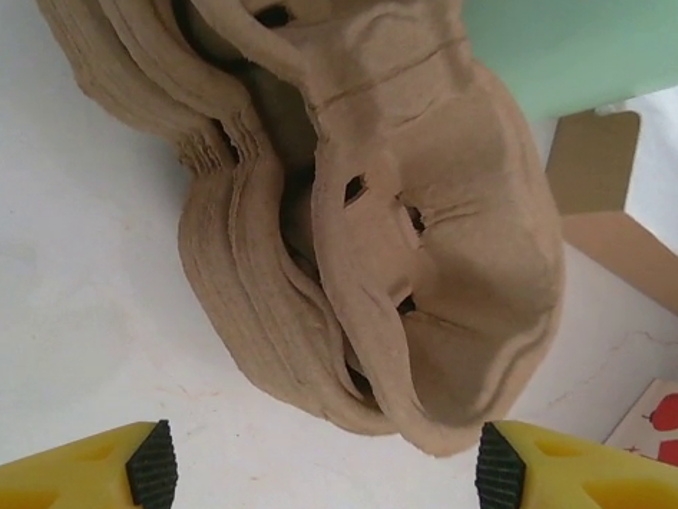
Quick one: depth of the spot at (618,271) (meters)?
0.376
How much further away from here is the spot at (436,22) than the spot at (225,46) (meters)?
0.028
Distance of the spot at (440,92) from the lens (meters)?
0.172
